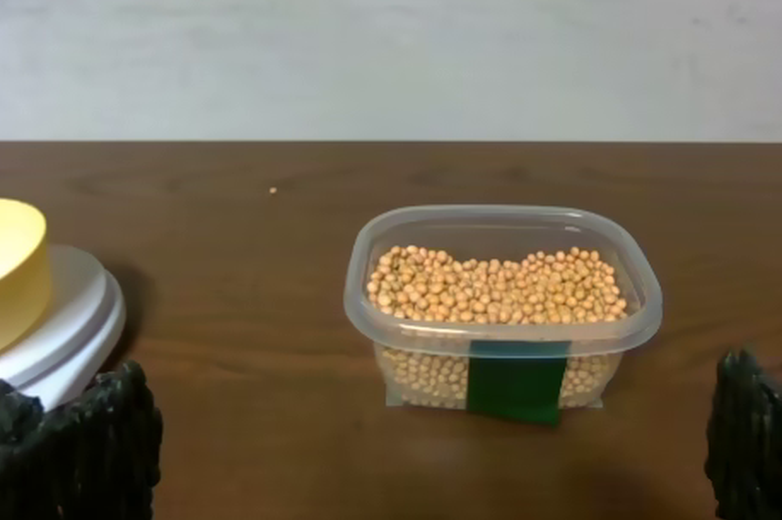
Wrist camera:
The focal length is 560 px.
Would moving the gripper 9 cm in its pointing direction leave it still before the white scale located at x=50, y=362?
[a] Yes [b] No
a
Tell me the sideways offset of the white scale located at x=50, y=362 relative to the end effector.
[a] left 19.2 cm [b] right 19.2 cm
a
